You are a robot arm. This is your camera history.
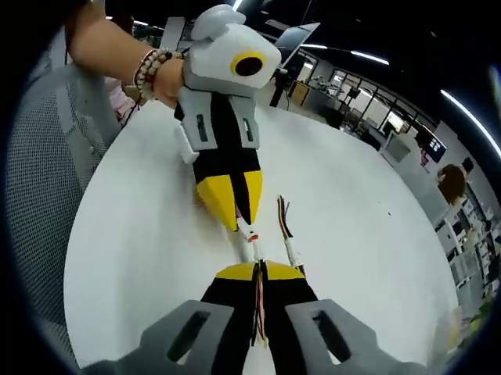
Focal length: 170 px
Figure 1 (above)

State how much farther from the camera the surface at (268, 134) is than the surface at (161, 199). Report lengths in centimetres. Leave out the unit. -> 20.5
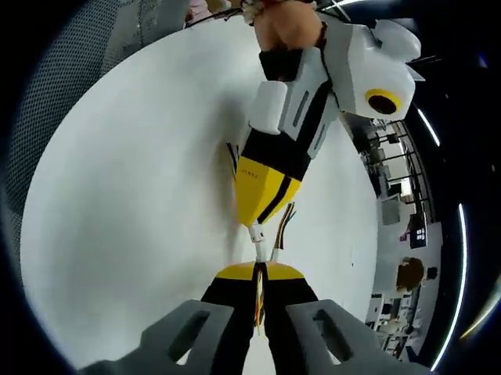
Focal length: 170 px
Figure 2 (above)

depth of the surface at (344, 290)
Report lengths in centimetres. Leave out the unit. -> 32.1
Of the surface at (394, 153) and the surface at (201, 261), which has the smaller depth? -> surface at (201, 261)
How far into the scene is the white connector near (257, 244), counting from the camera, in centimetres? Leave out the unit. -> 12.4
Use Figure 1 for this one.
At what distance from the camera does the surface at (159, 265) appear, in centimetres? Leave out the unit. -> 11.9
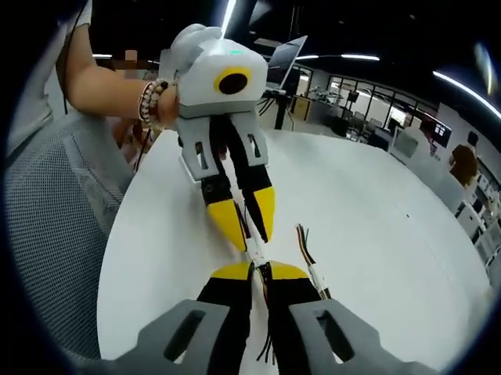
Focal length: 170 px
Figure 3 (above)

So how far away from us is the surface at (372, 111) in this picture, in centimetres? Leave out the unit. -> 385.9
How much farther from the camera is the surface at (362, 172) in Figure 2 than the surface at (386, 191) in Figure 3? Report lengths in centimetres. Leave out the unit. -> 28.0
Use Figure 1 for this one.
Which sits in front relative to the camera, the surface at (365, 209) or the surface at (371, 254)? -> surface at (371, 254)
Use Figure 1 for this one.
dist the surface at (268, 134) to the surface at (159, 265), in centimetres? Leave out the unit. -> 34.1
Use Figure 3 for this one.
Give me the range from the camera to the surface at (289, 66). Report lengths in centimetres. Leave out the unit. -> 45.9
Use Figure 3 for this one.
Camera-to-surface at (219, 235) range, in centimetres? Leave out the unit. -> 19.9
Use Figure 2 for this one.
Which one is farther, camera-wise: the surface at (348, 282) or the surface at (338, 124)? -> surface at (338, 124)
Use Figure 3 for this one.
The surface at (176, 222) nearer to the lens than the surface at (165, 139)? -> Yep.
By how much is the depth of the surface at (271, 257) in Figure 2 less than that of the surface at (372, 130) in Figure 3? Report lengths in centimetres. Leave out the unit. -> 338.3
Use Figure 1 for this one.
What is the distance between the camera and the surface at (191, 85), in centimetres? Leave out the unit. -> 11.2
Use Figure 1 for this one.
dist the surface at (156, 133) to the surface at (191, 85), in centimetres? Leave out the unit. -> 18.5
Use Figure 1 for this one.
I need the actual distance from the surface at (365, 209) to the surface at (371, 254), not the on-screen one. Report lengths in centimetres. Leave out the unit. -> 11.9
